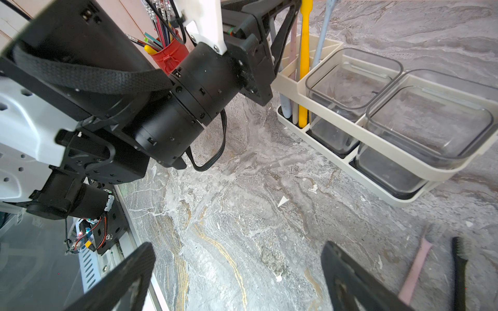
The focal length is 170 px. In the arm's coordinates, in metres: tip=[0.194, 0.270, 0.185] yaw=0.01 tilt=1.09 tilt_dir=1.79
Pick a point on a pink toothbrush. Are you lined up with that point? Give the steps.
Pink toothbrush: at (415, 269)
Where the gripper would land if lowered straight down: (287, 267)
Offset right in the picture ≈ 0.137 m
Offset up in the picture ≈ -0.002 m
Picture right, in the arm's axes = (cos(yaw), sin(yaw)) = (cos(0.01), sin(0.01)) = (1.000, 0.010)
Picture up, in the arm's axes = (-sin(yaw), cos(yaw)) = (-0.010, 1.000)
Move = offset right · picture right + offset up · picture up = 0.137 · (1.000, 0.010) + (-0.002) · (-0.010, 1.000) = (0.137, -0.001) m
Goal = tip + move = (0.194, 0.270) + (0.137, -0.001) = (0.331, 0.269) m
Length of the move = √(0.137² + (-0.001)²) = 0.137 m
Lined up (within 0.02 m)? 0.137 ≥ 0.02, so no
